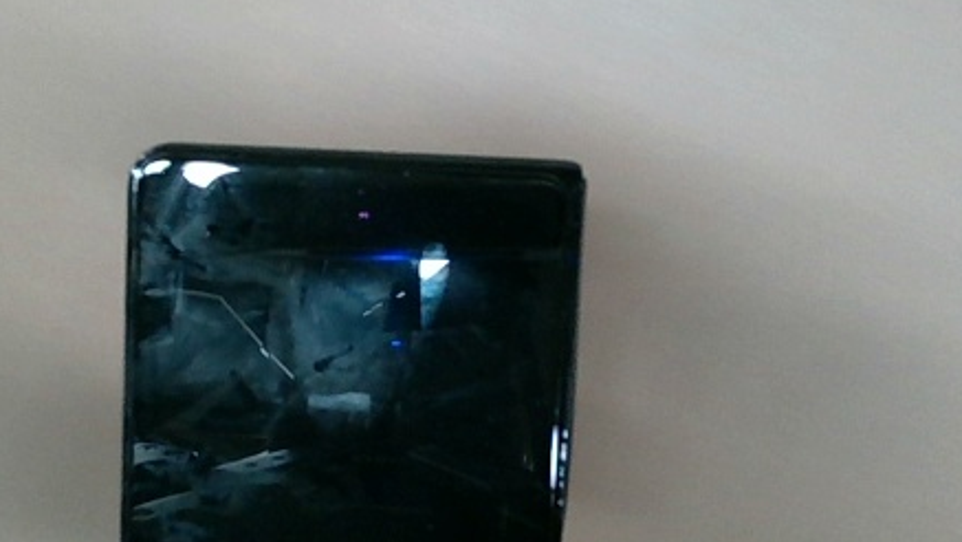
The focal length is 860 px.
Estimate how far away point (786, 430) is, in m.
0.225
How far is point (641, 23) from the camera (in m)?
0.205
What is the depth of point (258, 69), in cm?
22.3
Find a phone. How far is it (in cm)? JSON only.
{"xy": [355, 320], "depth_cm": 13.5}
